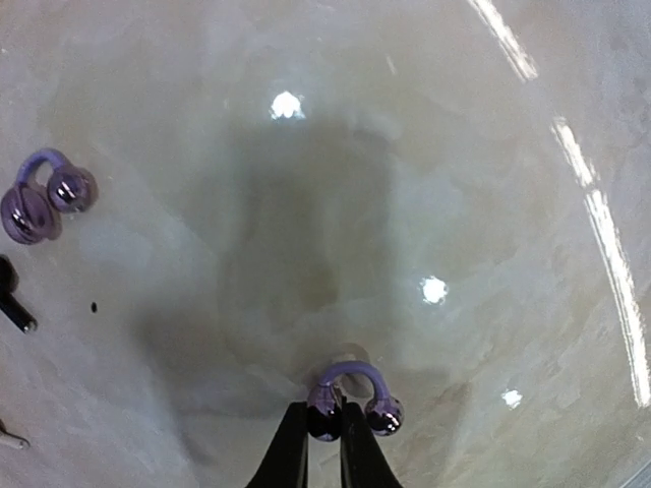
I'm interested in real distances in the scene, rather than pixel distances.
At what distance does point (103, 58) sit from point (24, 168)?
43 millimetres

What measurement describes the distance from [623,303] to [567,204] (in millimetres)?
62

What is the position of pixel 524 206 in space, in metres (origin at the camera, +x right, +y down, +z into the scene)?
(0.061, -0.010, 0.093)

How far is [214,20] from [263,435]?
0.433ft

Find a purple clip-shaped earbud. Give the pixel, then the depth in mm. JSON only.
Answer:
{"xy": [356, 366], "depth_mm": 101}

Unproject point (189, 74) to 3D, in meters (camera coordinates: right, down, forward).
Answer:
(-0.035, -0.043, 0.079)

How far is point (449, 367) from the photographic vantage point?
0.347 ft

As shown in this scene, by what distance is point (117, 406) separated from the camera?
10.4cm

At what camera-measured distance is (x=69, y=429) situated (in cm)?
10.7

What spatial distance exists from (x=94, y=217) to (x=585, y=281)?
0.543 feet

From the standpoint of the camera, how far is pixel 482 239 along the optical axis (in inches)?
3.73

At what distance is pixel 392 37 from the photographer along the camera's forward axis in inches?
3.11

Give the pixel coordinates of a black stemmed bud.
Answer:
(12, 301)

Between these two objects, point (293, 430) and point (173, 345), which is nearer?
point (293, 430)

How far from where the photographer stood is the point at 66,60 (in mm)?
73

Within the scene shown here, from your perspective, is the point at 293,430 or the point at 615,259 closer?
the point at 293,430

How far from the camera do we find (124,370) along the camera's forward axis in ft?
0.328

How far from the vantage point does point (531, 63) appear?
82 millimetres
